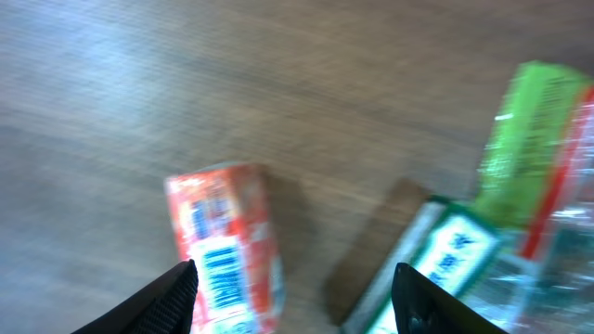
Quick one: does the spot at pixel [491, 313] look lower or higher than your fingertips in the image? Lower.
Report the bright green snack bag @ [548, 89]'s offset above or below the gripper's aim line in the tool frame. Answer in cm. 4.3 centimetres up.
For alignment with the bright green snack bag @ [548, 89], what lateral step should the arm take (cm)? 13.2 centimetres right.
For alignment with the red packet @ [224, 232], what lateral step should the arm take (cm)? 2.6 centimetres left.
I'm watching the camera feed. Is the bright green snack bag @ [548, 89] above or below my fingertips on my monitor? Above.
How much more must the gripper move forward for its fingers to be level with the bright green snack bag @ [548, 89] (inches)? 3.4 inches.
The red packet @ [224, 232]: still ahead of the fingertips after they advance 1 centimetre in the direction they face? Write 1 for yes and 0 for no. 1
